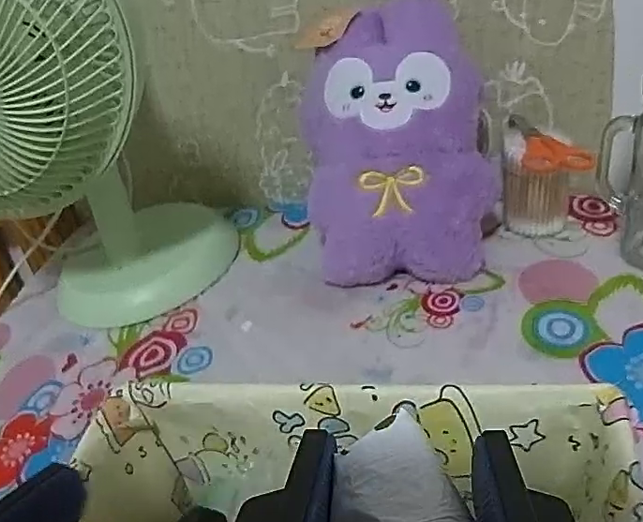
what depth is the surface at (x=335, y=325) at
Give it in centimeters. 38.8 centimeters.
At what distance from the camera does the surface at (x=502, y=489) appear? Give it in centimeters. 8.9 centimeters.
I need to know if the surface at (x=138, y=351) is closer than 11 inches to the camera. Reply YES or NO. NO.
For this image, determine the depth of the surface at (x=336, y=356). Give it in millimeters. 363 millimeters.
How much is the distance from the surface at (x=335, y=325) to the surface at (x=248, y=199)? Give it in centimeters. 22.8 centimeters.
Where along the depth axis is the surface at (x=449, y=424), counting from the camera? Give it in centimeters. 19.0 centimeters.
